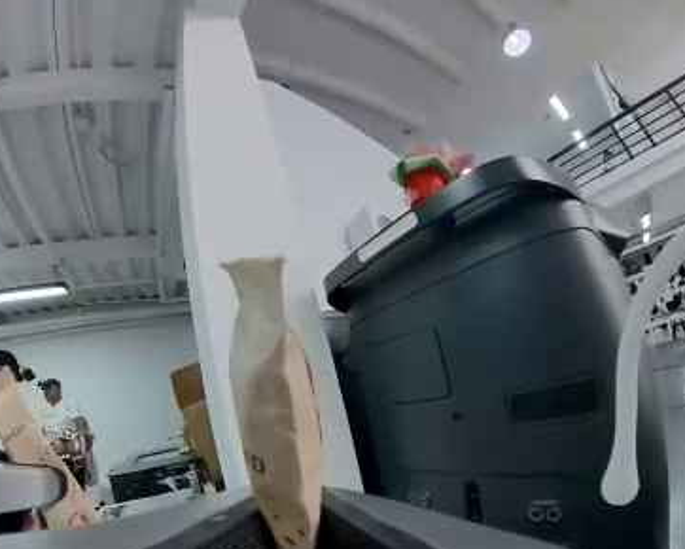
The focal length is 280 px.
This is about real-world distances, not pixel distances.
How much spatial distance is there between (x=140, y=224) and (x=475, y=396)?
10.159 ft

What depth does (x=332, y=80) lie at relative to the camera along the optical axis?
4686 millimetres

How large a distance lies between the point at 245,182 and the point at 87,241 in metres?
2.848

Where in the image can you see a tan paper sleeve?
(271, 432)

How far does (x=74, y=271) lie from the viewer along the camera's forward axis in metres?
2.579

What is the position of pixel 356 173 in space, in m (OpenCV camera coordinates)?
(0.135, -0.910, 2.619)

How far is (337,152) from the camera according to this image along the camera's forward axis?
8.706ft

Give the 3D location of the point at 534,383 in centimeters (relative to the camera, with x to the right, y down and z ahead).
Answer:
(26.6, 13.4, 34.1)

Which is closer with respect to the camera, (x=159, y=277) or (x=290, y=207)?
(x=290, y=207)

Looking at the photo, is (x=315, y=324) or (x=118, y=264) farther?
(x=118, y=264)

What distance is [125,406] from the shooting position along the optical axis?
2.838 metres

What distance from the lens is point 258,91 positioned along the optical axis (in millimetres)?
856

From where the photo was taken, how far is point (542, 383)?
334mm

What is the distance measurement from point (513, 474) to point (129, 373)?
4286mm

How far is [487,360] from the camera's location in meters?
0.393

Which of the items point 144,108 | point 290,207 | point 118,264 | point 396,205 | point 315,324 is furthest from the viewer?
point 118,264

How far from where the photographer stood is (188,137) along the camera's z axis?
630 millimetres

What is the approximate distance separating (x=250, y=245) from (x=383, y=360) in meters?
0.360
